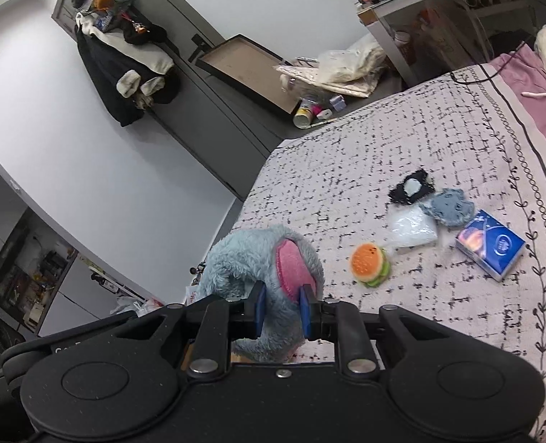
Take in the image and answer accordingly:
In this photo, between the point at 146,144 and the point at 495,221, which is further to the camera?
the point at 146,144

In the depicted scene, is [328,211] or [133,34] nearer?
[328,211]

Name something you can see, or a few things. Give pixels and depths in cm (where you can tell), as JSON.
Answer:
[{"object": "patterned bedspread", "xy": [348, 159], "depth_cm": 54.6}, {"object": "blue carton", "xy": [491, 244], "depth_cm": 21.0}, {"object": "small burger plush", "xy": [370, 264], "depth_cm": 31.3}, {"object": "clear plastic bag", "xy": [413, 226]}]

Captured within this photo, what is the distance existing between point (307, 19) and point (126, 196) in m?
1.278

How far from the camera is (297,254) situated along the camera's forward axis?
145 millimetres

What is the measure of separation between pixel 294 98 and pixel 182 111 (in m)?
0.831

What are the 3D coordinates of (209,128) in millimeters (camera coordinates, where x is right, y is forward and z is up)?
(-385, 1523, 557)

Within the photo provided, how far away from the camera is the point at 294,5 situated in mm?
831

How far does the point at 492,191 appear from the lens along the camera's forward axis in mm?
250

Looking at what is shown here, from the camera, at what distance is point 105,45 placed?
0.968 metres

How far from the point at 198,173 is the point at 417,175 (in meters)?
1.589

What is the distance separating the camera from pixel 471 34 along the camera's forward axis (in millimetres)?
540

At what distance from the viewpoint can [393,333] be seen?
7.1 cm

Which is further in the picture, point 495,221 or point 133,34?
point 133,34

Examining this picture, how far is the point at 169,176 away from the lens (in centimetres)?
158.3

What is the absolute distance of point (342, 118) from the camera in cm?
66.6

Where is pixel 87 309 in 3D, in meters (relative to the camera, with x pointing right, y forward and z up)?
(-1.721, 1.965, -0.801)

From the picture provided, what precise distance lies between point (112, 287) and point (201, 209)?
79.7 cm
